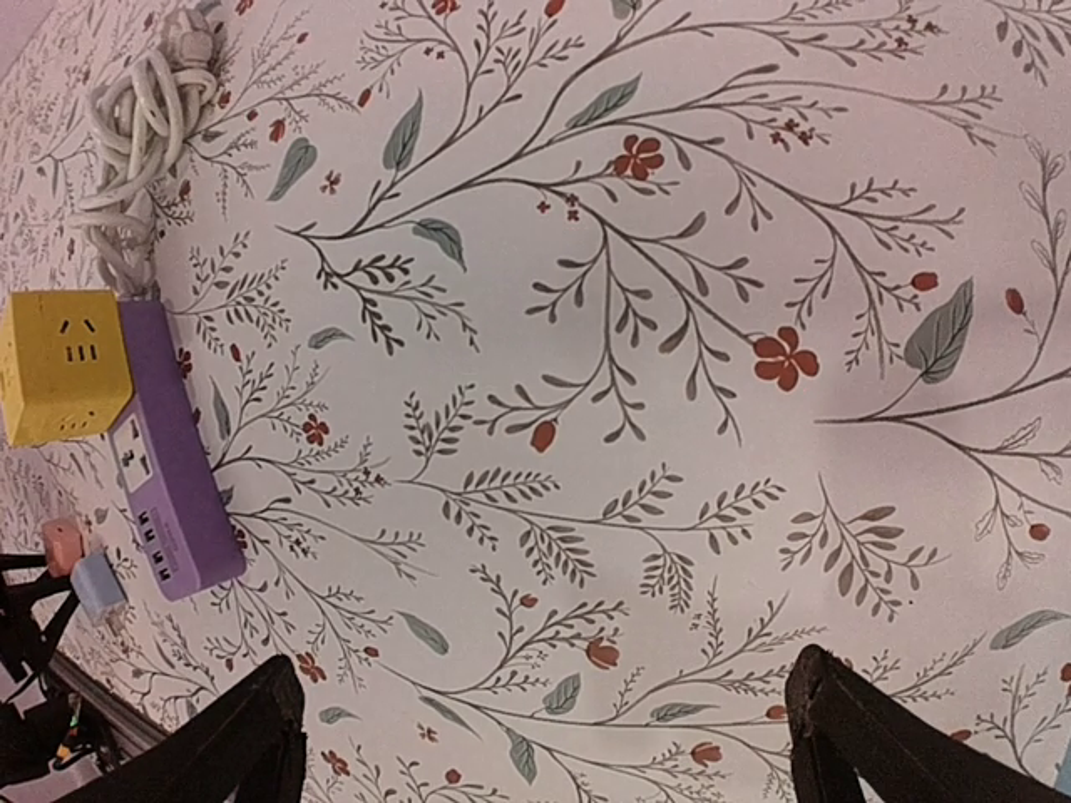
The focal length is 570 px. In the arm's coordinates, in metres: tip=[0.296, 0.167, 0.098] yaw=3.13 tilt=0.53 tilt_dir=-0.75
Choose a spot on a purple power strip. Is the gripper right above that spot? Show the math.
Purple power strip: pixel (173, 494)
Going straight down, the gripper lands at: (655, 540)
Offset right in the picture: about -0.217 m
Offset up in the picture: about -0.002 m
Picture right, in the arm's axes = (cos(yaw), sin(yaw)) = (cos(3.13), sin(3.13)) = (-1.000, 0.012)
Picture up, in the arm's axes = (-sin(yaw), cos(yaw)) = (-0.012, -1.000)
Move = offset right * picture right + offset up * picture up = -0.217 * (-1.000, 0.012) + (-0.002) * (-0.012, -1.000) = (0.217, -0.001) m
Target = tip + move = (0.296, 0.167) + (0.217, -0.001) = (0.513, 0.166) m
Length of the move = sqrt(0.217^2 + (-0.001)^2) = 0.217 m
Lined up (within 0.02 m)? 0.217 >= 0.02, so no
